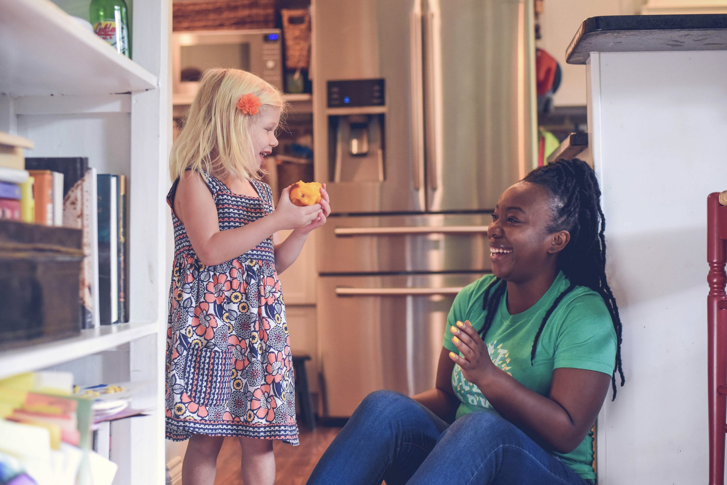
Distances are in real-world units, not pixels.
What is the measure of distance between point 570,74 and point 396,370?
66.9 inches

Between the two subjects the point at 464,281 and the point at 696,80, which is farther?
the point at 464,281

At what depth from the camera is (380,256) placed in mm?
2584

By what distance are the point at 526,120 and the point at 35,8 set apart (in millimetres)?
2241

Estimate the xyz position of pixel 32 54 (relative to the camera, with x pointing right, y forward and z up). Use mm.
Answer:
(-405, 734, 231)

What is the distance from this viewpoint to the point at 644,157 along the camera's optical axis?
3.92 feet

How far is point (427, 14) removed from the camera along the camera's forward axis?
8.48 feet

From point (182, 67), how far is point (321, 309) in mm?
1456

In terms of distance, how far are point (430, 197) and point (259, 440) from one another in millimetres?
1550

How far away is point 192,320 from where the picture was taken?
1.23 meters

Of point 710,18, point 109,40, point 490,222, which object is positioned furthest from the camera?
point 490,222

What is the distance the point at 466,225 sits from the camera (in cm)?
256

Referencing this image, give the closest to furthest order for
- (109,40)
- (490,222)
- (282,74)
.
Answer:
(109,40), (490,222), (282,74)

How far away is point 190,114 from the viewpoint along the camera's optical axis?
1.37 m

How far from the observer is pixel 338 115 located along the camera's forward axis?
2688mm

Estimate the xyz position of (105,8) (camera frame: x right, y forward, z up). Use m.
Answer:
(-0.39, 0.91, 0.36)

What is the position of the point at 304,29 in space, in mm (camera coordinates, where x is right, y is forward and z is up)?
(-291, 2969, 1058)

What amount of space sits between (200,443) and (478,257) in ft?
5.22

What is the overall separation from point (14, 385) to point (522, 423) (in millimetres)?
807

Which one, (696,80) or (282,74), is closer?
(696,80)

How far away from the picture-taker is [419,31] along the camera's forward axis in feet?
8.46

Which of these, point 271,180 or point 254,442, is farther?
point 271,180

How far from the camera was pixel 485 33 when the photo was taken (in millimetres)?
2572
